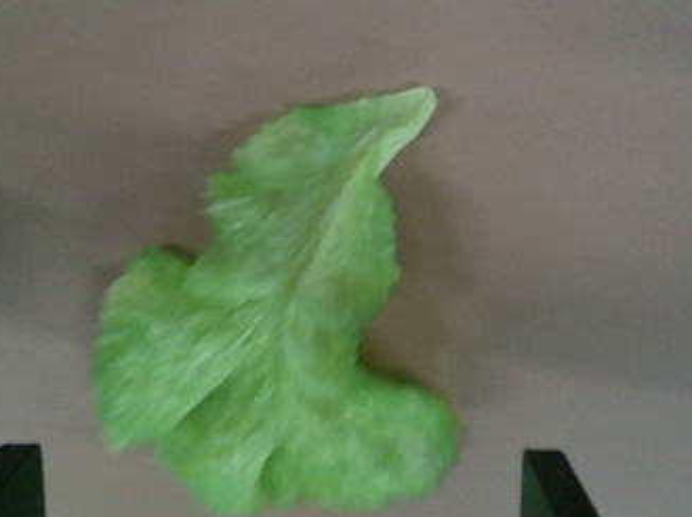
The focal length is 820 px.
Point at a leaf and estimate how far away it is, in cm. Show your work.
Location: (276, 320)
Opposite edges: (99, 317), (388, 298)
Apparent span = √((388 - 99)² + (317 - 298)²) = 290 px
Physical span ≈ 9.3 cm
Depth = focal length · physical span / apparent span = 820 · 9.3 / 290 = 26.3 cm
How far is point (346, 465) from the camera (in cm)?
27.7
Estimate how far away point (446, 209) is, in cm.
25.0
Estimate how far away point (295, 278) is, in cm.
24.5
